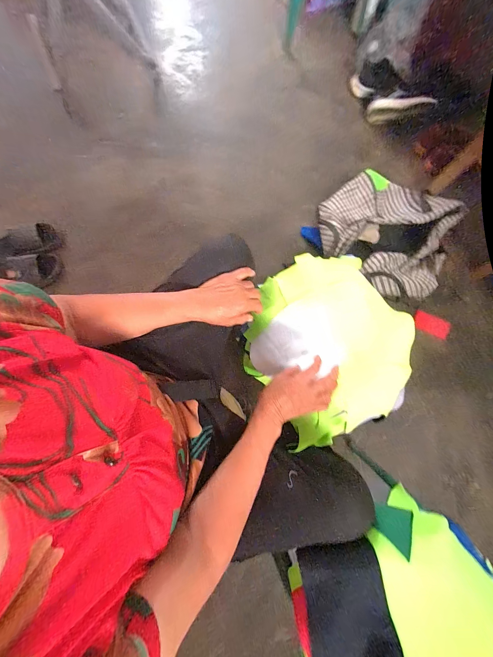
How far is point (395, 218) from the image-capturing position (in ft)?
2.902

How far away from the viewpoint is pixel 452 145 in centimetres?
88.0

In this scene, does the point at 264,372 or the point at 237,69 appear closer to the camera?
the point at 264,372

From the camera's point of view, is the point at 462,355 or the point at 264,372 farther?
the point at 462,355

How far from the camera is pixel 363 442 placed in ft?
2.823

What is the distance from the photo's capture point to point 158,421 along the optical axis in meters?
0.319

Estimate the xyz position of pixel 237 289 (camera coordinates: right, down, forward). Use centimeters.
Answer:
(-1.6, -6.8, 43.4)

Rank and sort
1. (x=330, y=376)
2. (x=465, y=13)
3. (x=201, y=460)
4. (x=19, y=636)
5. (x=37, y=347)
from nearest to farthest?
(x=19, y=636) < (x=37, y=347) < (x=201, y=460) < (x=330, y=376) < (x=465, y=13)

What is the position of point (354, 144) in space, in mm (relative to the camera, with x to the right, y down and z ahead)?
(439, -743, 1010)

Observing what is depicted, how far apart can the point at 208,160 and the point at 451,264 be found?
1019mm

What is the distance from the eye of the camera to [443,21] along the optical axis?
91.2 centimetres

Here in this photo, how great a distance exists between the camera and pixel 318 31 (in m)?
1.095

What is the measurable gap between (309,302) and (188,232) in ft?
2.125

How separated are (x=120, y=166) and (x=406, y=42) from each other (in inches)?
49.28

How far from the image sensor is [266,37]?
3.450 feet

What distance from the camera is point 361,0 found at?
3.327ft

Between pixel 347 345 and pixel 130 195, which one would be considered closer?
pixel 347 345

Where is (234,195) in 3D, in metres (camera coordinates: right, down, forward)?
(-0.046, -0.530, 0.990)

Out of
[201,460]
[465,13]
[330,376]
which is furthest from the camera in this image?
[465,13]

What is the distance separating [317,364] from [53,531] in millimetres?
375

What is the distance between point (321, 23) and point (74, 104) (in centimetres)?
111.0

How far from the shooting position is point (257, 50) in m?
1.068

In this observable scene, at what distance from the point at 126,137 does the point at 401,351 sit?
4.119 ft
